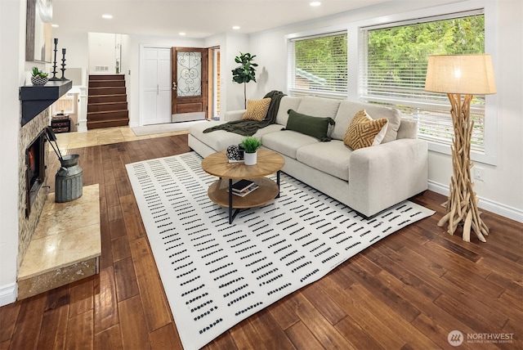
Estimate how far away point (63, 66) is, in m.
2.92
